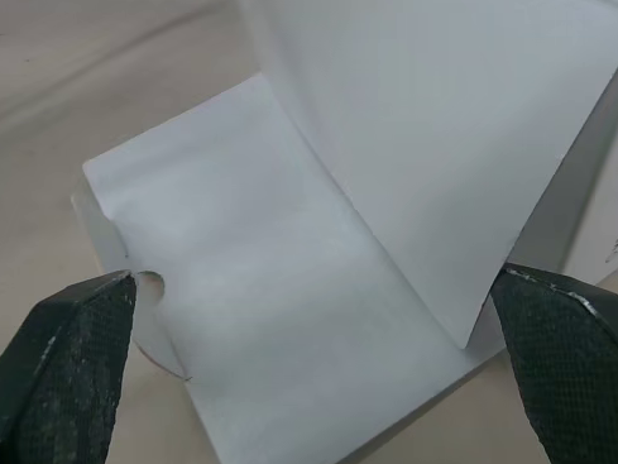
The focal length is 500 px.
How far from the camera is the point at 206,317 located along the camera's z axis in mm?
152

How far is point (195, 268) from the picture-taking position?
165 mm

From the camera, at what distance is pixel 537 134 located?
79mm

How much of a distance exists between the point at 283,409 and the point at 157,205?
0.095 meters

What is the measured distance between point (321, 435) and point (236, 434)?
0.022 m

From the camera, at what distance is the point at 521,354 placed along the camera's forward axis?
89 mm

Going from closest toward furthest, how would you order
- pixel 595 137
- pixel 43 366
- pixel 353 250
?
pixel 43 366 → pixel 595 137 → pixel 353 250

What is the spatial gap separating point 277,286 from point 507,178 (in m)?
0.086

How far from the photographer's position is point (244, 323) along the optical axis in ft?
0.490

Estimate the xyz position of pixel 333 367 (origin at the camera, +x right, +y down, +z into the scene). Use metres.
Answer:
(0.006, 0.038, 0.138)

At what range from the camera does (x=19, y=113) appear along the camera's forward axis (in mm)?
243

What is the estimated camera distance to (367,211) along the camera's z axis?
157mm

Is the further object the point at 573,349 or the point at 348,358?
the point at 348,358

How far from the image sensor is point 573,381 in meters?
0.075

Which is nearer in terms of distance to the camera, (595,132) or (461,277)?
(595,132)

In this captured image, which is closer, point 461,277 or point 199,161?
point 461,277

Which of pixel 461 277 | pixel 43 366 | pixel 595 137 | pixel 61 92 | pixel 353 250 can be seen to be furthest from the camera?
pixel 61 92

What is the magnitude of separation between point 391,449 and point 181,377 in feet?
0.201

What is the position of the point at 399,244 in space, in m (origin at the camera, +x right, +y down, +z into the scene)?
(0.025, 0.004, 0.141)

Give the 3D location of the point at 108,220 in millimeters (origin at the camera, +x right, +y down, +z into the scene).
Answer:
(-78, -4, 185)

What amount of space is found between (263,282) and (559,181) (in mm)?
97

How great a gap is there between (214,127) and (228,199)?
43 mm

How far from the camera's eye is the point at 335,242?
6.45 inches
